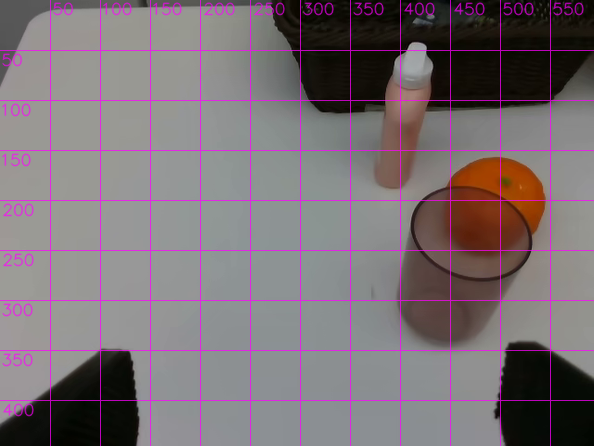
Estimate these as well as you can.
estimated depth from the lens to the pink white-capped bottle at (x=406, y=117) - 0.426 metres.
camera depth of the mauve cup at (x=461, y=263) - 0.386 metres.
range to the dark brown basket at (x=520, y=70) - 0.498 metres.
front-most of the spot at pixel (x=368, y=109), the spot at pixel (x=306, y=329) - The spot at pixel (x=306, y=329).
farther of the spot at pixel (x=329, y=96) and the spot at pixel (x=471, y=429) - The spot at pixel (x=329, y=96).
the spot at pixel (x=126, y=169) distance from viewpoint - 0.499 metres.
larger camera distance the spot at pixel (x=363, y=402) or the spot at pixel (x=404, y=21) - The spot at pixel (x=404, y=21).
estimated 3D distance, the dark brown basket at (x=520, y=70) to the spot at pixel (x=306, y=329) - 0.295 metres.
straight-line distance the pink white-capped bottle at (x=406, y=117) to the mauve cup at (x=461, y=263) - 0.118 metres.
